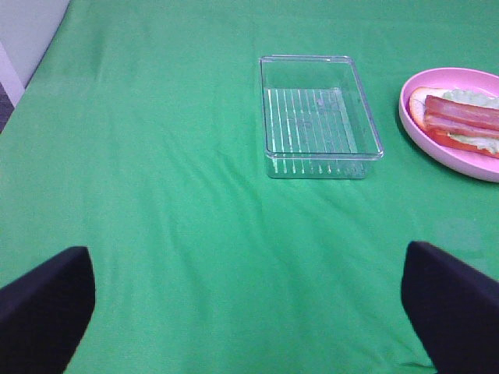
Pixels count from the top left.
The width across the tray @ (320, 109) works out to 5.6 in.
The plate @ (427, 142) lies at roughly 19.0 in from the camera.
